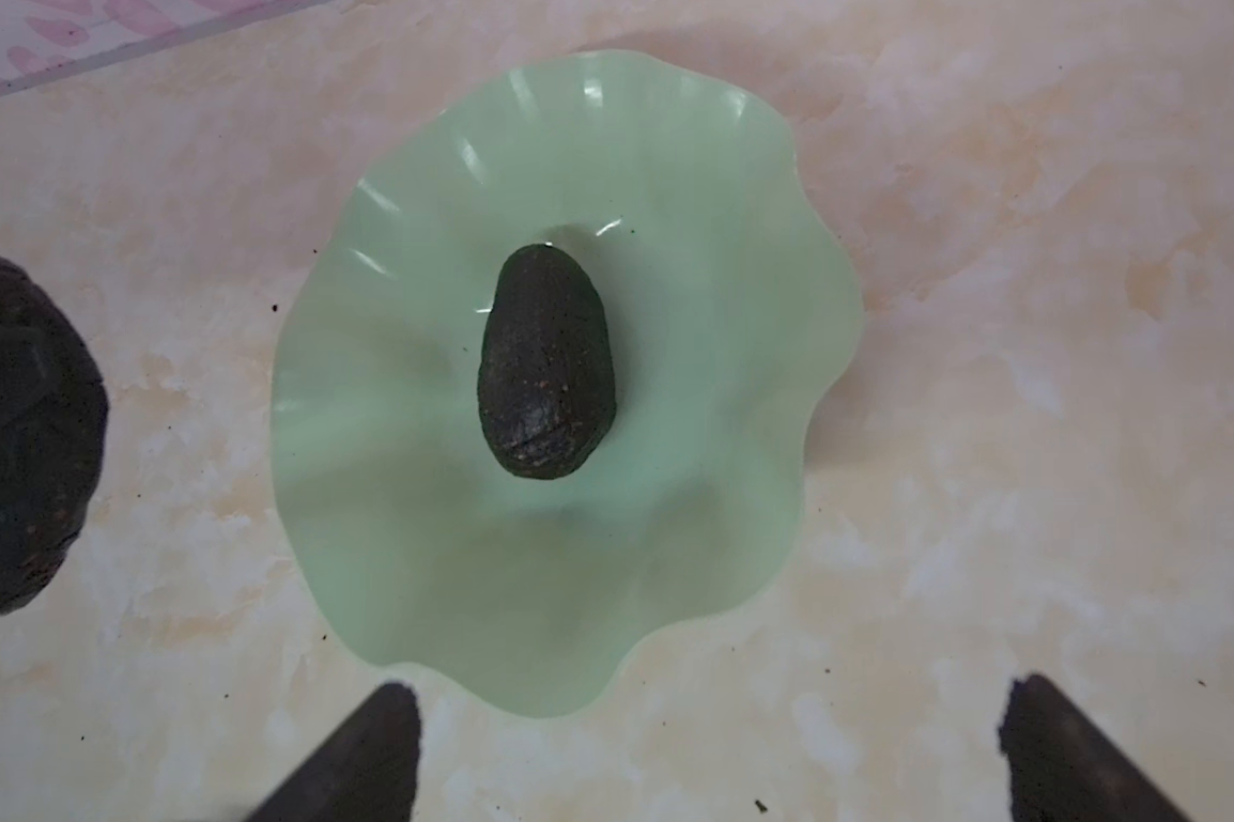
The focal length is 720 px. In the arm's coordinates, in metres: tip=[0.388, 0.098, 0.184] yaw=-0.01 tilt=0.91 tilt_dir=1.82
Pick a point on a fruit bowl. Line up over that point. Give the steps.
Fruit bowl: at (493, 577)
Going straight down, the gripper lands at: (853, 660)
Error right in the image ≈ -0.122 m
Error up in the image ≈ 0.026 m
Image right, in the arm's axes = (cos(yaw), sin(yaw)) = (cos(-0.01), sin(-0.01)) = (1.000, -0.010)
Image up, in the arm's axes = (-sin(yaw), cos(yaw)) = (0.010, 1.000)
Move = error right · image right + error up · image up = -0.122 · (1.000, -0.010) + 0.026 · (0.010, 1.000) = (-0.122, 0.027) m
Target = tip + move = (0.388, 0.098) + (-0.122, 0.027) = (0.266, 0.125) m
Distance to move = √((-0.122)² + 0.027²) = 0.125 m
Already lined up (within 0.02 m)? 0.125 ≥ 0.02, so no
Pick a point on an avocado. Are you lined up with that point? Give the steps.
Avocado: at (543, 376)
Going straight down, the gripper lands at: (853, 660)
Error right in the image ≈ -0.098 m
Error up in the image ≈ 0.089 m
Image right, in the arm's axes = (cos(yaw), sin(yaw)) = (cos(-0.01), sin(-0.01)) = (1.000, -0.010)
Image up, in the arm's axes = (-sin(yaw), cos(yaw)) = (0.010, 1.000)
Move = error right · image right + error up · image up = -0.098 · (1.000, -0.010) + 0.089 · (0.010, 1.000) = (-0.097, 0.090) m
Target = tip + move = (0.388, 0.098) + (-0.097, 0.090) = (0.291, 0.188) m
Distance to move = √((-0.097)² + 0.090²) = 0.132 m
Lined up (within 0.02 m)? 0.132 ≥ 0.02, so no
